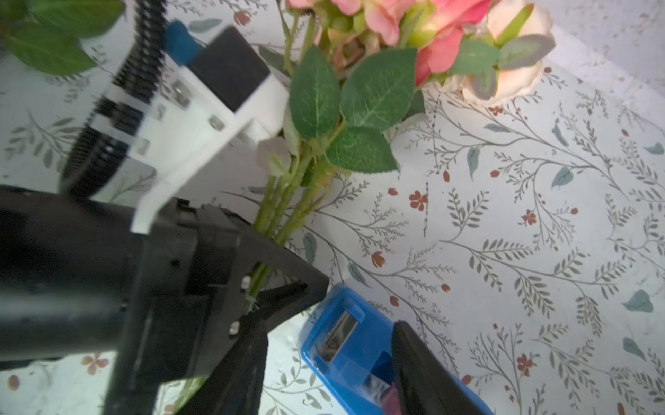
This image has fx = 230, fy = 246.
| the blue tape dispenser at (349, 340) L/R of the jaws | Right. |
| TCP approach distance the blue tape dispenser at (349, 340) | 1.1 inches. |
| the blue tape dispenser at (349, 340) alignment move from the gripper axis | Right by 0.4 inches; down by 1.8 inches. |
